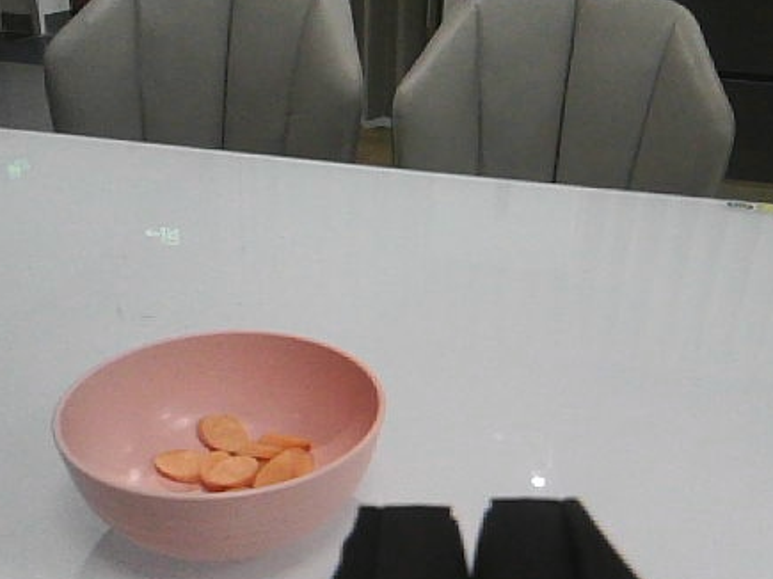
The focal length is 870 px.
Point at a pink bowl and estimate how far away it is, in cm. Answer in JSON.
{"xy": [137, 407], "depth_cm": 39.5}
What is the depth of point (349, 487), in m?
0.349
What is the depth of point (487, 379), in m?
0.524
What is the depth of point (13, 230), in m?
0.685
